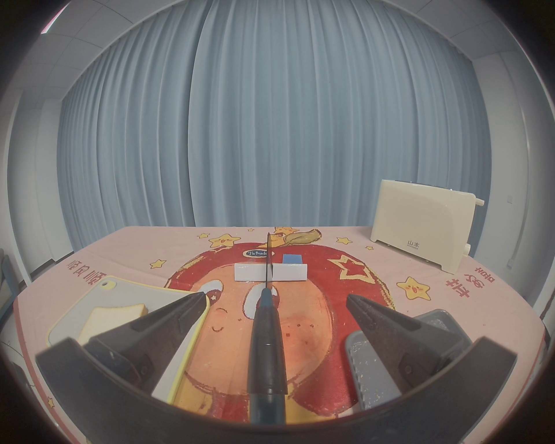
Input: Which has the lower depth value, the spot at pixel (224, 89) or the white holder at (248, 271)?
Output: The white holder at (248, 271), I think.
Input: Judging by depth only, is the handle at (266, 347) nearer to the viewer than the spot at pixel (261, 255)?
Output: Yes
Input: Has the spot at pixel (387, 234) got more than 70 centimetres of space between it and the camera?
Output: No
